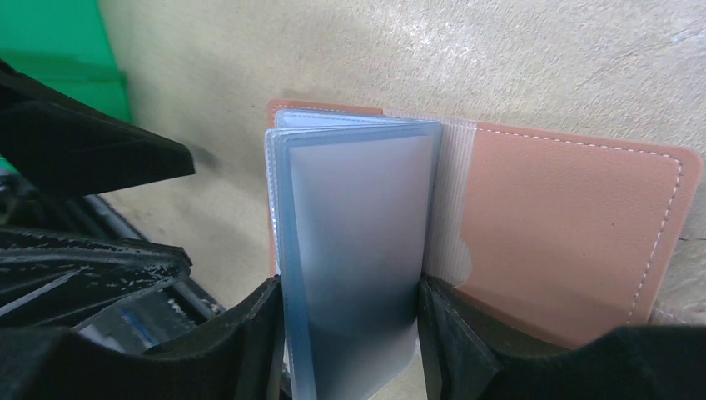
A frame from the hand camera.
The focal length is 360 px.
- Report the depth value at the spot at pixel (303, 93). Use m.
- approx. 0.170 meters
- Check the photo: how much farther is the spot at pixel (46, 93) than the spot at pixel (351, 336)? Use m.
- approx. 0.032 meters
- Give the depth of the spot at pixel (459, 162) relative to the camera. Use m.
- approx. 0.138 meters
